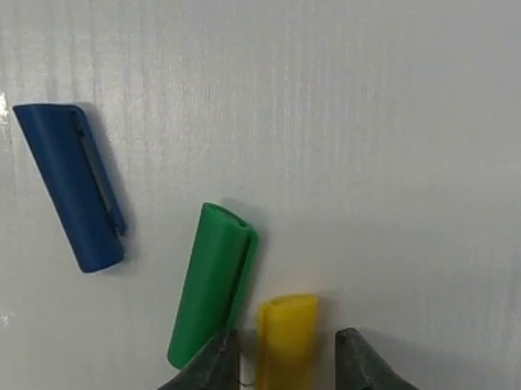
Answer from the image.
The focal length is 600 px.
Hey, is the blue cap at [58, 133] within 1.2 in of your fingertips right now? True or false?
False
Hey, is the green cap at [224, 247] within 2 in of your fingertips right now? True or false?
True
Hey, is the yellow cap at [285, 319] within 0.8 in of your fingertips right now? True or false?
True
